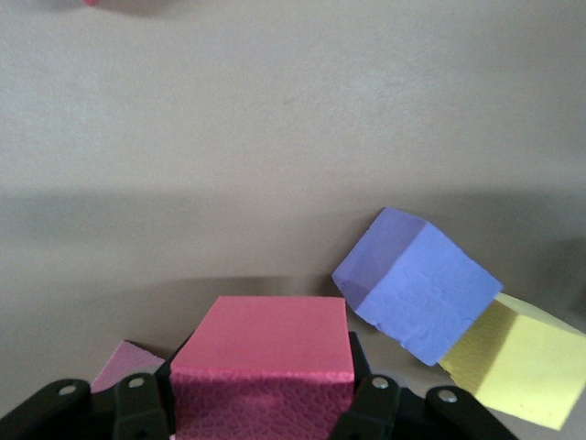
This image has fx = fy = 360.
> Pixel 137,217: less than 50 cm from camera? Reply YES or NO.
YES
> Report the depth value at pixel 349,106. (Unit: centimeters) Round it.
From the lens, pixel 349,106 is about 22 cm away.
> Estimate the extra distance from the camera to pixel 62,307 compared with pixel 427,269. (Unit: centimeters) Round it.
Behind pixel 427,269, at a greater camera distance, sits pixel 62,307, by 4 cm.
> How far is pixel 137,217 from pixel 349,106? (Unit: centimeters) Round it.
distance from pixel 137,217 to pixel 349,106 is roughly 15 cm
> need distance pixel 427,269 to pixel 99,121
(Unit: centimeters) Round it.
Measured point to point, pixel 427,269 and pixel 99,121 are 20 cm apart.
